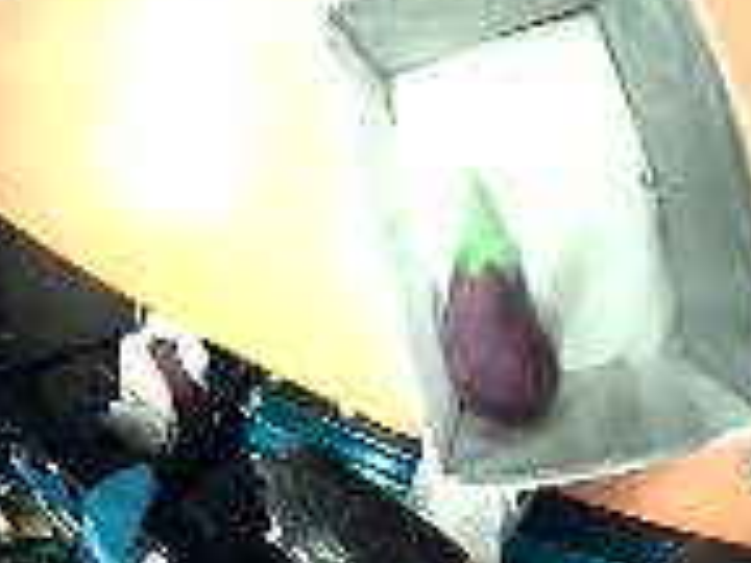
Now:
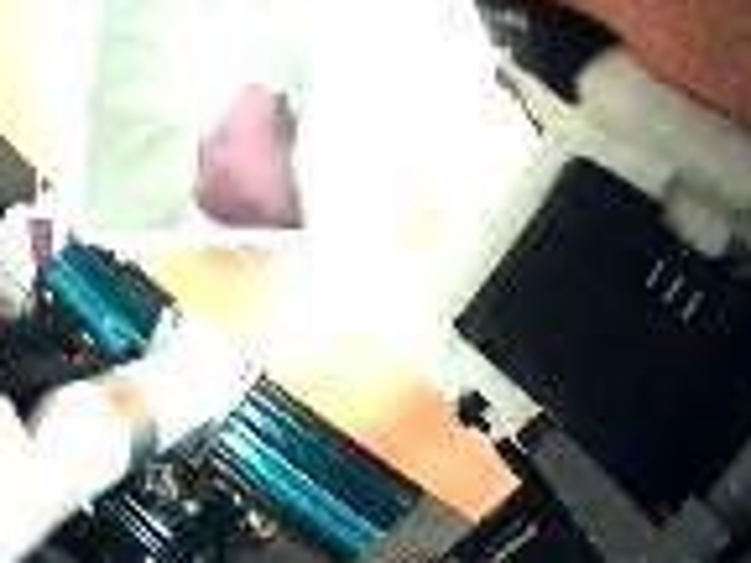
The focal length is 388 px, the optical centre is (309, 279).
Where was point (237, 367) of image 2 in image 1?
[513, 491]
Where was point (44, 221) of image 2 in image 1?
[165, 341]
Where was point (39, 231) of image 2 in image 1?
[162, 353]
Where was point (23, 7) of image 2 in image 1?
[103, 154]
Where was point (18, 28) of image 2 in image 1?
[108, 179]
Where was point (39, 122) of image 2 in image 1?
[192, 289]
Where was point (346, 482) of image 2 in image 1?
[623, 550]
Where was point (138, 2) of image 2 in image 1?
[379, 175]
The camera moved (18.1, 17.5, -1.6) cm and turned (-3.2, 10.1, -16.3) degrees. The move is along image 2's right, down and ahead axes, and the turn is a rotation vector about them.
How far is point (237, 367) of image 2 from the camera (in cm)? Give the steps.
In image 1: (513, 491)
Lens distortion: too large to triangulate
Depth by eye ≈ 45.9 cm
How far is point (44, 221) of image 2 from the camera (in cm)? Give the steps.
In image 1: (165, 341)
Lens distortion: too large to triangulate
Depth by eye ≈ 116.2 cm
